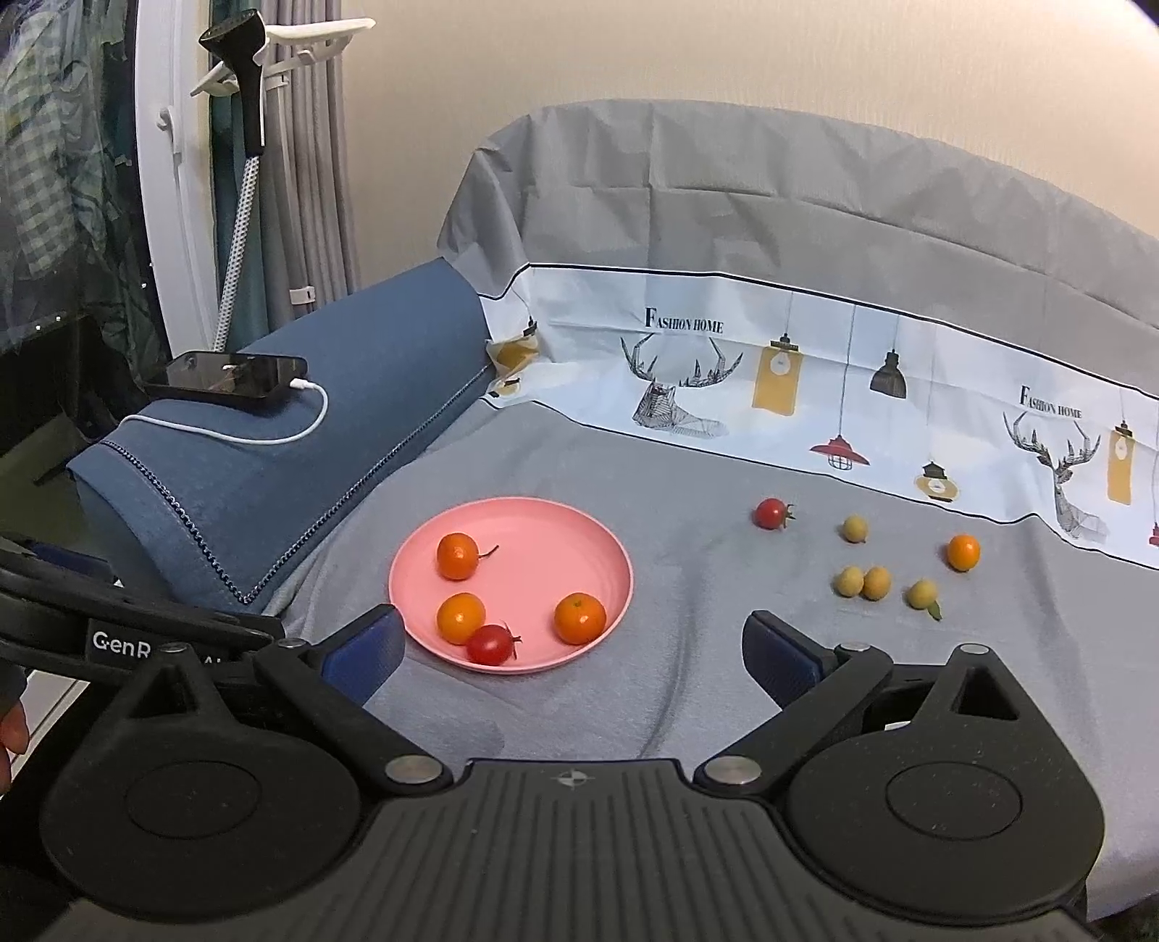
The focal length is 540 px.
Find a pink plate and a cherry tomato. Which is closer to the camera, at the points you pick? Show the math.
Pink plate: pixel (536, 522), depth ≈ 51.2 cm
Cherry tomato: pixel (491, 644), depth ≈ 37.4 cm
Depths: 37.4 < 51.2
Closer to the camera: cherry tomato
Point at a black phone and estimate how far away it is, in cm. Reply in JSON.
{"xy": [226, 377], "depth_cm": 40.5}
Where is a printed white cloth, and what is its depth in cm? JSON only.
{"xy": [797, 361], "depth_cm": 71.6}
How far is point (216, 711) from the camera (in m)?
0.061
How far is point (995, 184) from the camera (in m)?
0.531
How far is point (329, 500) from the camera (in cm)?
47.2
